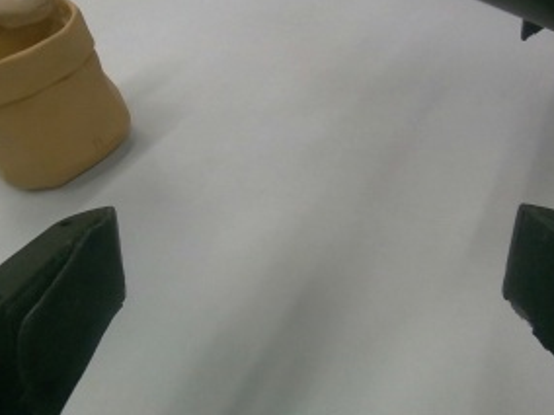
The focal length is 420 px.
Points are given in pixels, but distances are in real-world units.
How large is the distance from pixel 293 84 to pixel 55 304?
0.254 metres

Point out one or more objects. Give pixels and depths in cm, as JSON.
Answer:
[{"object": "pouch", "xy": [24, 100], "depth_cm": 18.5}]

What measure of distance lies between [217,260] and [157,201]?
50 mm

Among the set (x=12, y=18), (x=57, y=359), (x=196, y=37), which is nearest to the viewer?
(x=57, y=359)

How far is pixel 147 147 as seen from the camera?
9.90 inches

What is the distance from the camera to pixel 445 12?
36.9 centimetres

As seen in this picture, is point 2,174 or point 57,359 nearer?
point 57,359

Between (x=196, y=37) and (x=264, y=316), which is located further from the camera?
(x=196, y=37)

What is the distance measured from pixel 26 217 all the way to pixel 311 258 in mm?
148

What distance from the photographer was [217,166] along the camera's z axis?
0.244 m

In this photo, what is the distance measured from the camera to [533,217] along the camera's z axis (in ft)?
0.253

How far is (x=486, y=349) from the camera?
184 mm

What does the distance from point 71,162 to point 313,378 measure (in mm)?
162

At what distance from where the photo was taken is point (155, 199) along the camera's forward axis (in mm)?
228

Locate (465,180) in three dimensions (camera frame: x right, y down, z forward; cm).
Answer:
(10.9, -1.6, 24.6)

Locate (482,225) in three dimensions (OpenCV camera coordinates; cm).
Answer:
(10.9, 0.9, 22.6)

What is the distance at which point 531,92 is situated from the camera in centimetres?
30.1

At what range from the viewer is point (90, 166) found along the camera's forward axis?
23.5 centimetres
